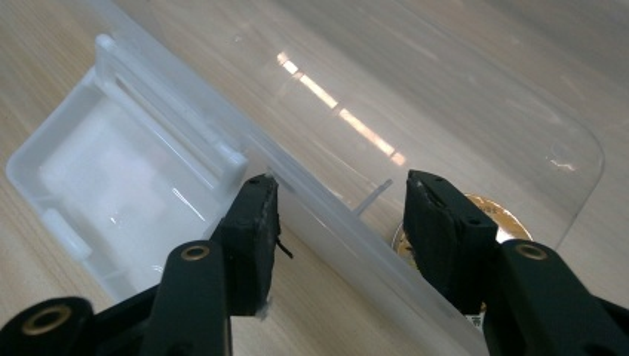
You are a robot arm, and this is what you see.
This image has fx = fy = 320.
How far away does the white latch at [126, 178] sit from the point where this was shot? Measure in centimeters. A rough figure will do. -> about 17 cm
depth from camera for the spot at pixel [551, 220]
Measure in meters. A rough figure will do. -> about 0.18 m
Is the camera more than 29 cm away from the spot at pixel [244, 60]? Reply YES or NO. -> NO
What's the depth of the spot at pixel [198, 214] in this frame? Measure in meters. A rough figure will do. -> about 0.17 m
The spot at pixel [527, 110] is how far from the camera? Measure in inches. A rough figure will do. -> about 8 in
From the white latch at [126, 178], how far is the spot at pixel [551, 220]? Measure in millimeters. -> about 239 mm
